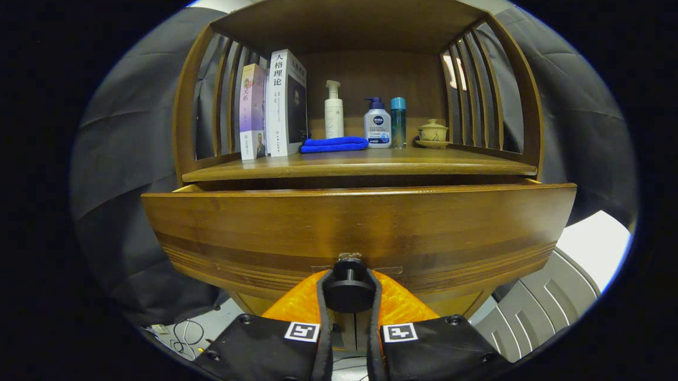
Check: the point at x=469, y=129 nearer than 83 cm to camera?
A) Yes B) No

A) Yes

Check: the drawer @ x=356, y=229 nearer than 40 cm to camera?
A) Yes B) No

A) Yes

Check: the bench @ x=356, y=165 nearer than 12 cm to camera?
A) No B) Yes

A) No

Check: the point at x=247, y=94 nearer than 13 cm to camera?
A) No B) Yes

A) No

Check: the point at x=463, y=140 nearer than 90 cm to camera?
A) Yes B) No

A) Yes

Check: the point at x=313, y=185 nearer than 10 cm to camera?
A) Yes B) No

B) No

